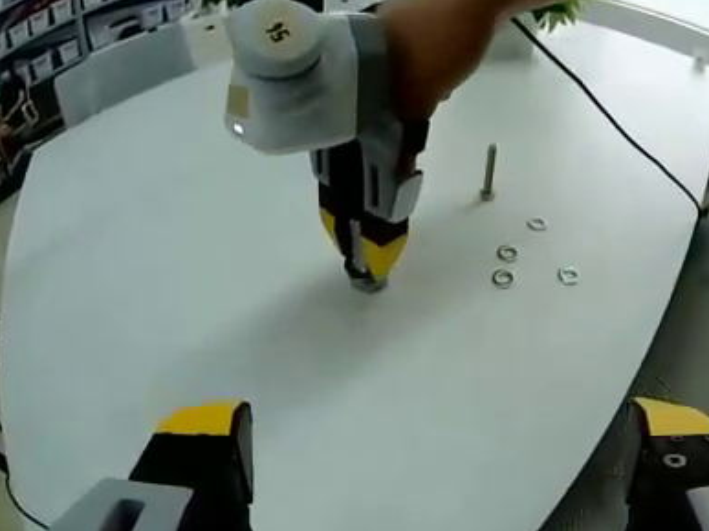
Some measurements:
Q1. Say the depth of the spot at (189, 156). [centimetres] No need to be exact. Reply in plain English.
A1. The spot at (189, 156) appears at a camera distance of 53cm.

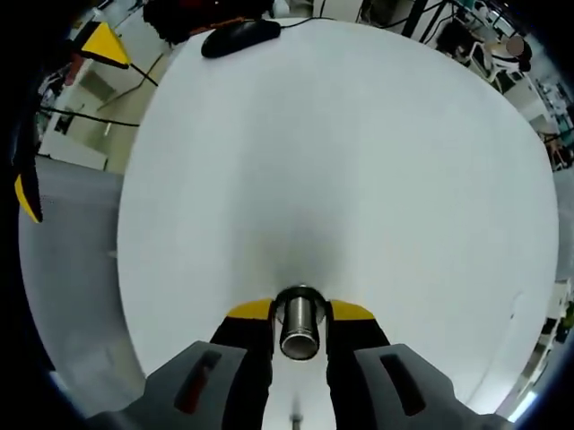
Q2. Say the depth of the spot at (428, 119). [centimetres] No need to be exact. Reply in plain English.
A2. The spot at (428, 119) appears at a camera distance of 15cm.

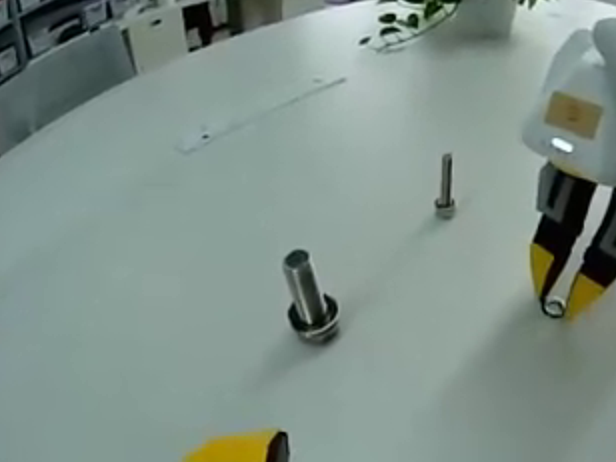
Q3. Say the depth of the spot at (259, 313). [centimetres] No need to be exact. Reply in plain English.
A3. The spot at (259, 313) appears at a camera distance of 31cm.

